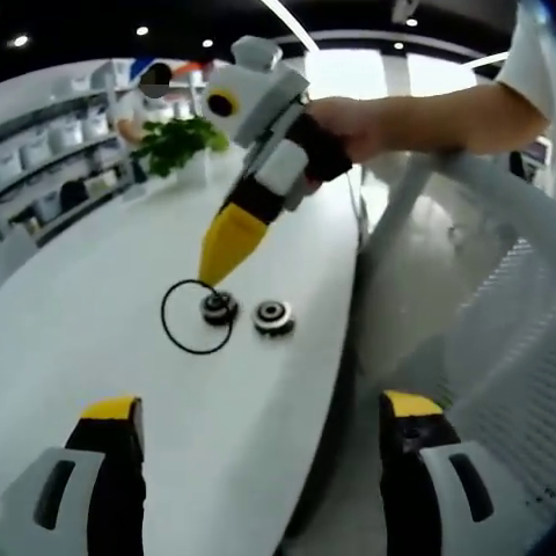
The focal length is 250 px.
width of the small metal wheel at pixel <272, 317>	40 millimeters.
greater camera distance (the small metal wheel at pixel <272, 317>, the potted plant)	The potted plant.
